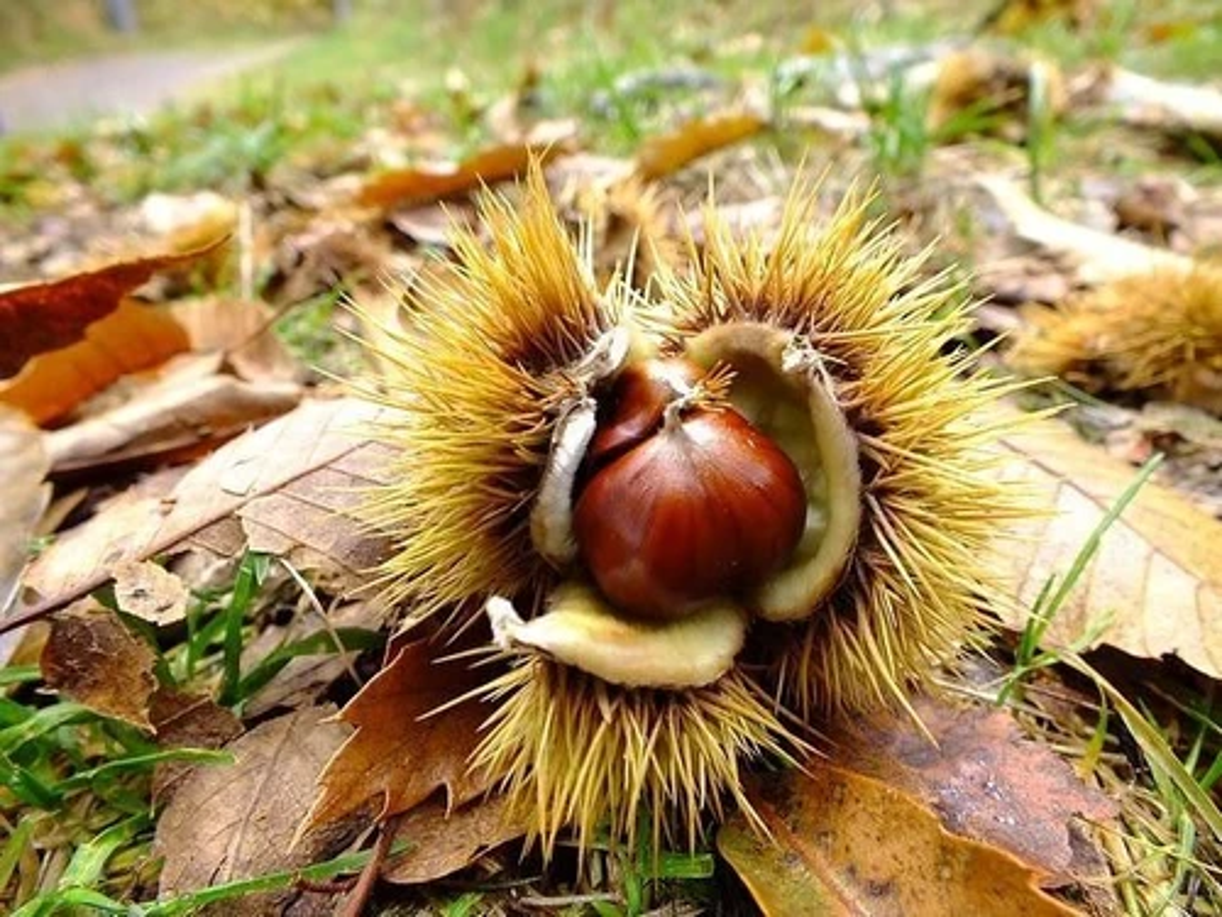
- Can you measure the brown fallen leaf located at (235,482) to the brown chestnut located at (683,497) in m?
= 0.078
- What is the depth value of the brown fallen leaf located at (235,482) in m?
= 0.248
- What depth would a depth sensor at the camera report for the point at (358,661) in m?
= 0.247
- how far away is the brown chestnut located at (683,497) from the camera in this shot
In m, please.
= 0.203
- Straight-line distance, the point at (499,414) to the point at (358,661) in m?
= 0.053
